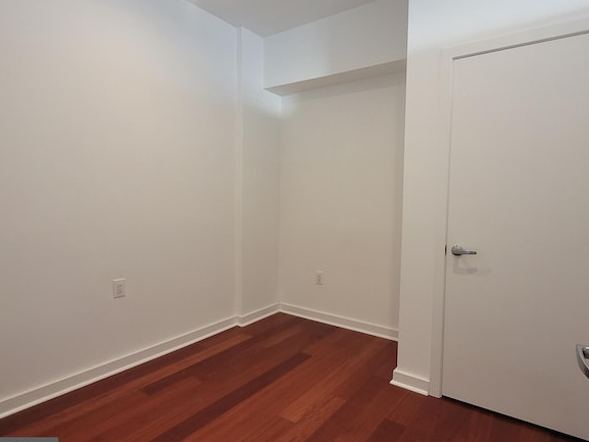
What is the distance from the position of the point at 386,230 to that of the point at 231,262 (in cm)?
142

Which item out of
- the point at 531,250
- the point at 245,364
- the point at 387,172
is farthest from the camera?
the point at 387,172

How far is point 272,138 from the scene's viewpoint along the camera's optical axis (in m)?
3.49

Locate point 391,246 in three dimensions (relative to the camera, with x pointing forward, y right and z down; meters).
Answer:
(2.96, 0.84, 0.22)

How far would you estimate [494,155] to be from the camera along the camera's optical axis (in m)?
1.85

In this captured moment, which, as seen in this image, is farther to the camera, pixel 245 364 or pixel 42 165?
pixel 245 364

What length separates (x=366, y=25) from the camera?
271 cm

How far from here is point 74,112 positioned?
2.12 meters

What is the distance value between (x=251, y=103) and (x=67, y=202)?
1.75 m

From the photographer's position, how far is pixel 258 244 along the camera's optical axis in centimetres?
339

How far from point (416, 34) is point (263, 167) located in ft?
5.87

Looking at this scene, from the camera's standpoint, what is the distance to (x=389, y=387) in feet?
7.20

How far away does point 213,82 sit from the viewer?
9.64 ft

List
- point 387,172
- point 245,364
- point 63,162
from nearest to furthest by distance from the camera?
1. point 63,162
2. point 245,364
3. point 387,172

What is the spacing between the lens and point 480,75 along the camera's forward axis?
1.88m

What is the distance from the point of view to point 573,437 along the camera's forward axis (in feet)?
5.63

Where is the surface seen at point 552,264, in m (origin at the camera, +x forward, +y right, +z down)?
(1.72, 1.31, 0.22)

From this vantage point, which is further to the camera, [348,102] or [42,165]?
[348,102]

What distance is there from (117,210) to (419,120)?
6.67 feet

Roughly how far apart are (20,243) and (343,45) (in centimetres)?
261

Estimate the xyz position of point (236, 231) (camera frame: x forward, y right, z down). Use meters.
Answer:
(3.22, -0.53, 0.09)

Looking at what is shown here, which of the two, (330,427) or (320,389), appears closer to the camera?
(330,427)

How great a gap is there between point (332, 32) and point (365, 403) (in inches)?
110
